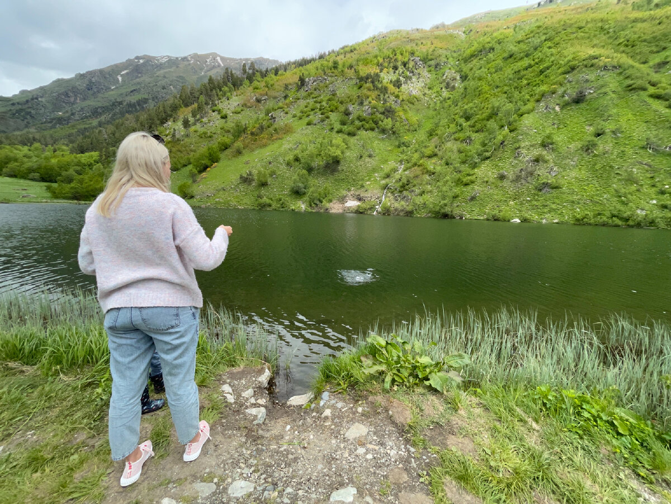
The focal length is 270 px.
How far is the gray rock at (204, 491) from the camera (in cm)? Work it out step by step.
Opposite edges: (193, 487), (216, 487)
True size ~ 19.8 cm
Size in the image = 216 - 193 = 23 px
Distance = focal length * true size / size in the image = 270 * 19.8 / 23 = 232.4 cm
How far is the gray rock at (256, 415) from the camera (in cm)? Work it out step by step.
Opposite edges: (245, 412), (266, 412)
True size ~ 28.0 cm
Size in the image = 266 - 245 = 21 px
Distance = focal length * true size / size in the image = 270 * 28.0 / 21 = 360.0 cm
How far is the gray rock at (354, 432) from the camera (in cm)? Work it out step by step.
Opposite edges: (344, 436), (367, 428)
True size ~ 29.2 cm
Size in the image = sqrt((367 - 344)**2 + (436 - 428)**2) = 24 px
Distance = focal length * true size / size in the image = 270 * 29.2 / 24 = 328.5 cm
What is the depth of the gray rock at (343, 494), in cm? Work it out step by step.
Opposite edges: (332, 492), (356, 493)
True size ~ 21.3 cm
Size in the image = sqrt((356 - 332)**2 + (493 - 492)**2) = 24 px
Distance = focal length * true size / size in the image = 270 * 21.3 / 24 = 239.6 cm
